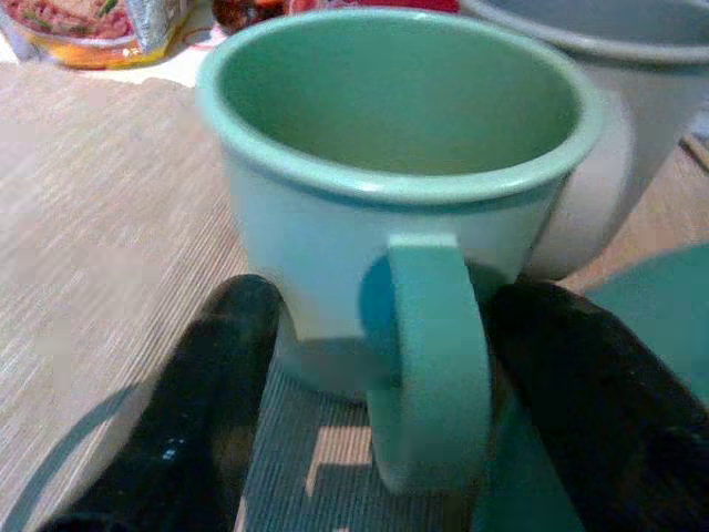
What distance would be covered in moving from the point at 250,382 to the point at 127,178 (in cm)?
15.7

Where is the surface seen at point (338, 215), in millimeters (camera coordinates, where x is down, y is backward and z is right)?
(-8, -77, -3)

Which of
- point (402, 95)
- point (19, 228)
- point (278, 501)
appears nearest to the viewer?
point (278, 501)

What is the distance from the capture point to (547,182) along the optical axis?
76mm

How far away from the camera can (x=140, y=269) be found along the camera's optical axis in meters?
0.160

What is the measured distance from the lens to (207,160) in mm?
208

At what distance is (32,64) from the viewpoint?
0.884 ft

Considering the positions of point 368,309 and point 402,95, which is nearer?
point 368,309

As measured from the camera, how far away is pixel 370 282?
0.086m

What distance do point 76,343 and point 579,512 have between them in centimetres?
14.0

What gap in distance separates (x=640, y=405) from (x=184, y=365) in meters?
0.065

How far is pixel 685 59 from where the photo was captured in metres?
0.107

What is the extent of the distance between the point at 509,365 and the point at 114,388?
10.8cm

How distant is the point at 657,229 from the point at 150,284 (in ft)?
0.639

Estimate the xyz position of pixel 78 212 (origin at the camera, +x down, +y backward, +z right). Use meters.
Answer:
(-0.020, -0.181, -0.112)

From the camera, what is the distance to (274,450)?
0.117m

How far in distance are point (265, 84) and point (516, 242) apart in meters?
0.072

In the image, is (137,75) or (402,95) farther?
(137,75)

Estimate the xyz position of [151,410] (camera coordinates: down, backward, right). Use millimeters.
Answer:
(20, -60, -27)

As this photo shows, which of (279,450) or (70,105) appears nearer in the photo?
(279,450)

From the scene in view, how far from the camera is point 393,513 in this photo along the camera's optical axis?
0.355 feet

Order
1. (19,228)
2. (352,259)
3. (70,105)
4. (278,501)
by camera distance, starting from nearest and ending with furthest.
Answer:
(352,259), (278,501), (19,228), (70,105)

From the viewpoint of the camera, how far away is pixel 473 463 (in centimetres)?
6.7
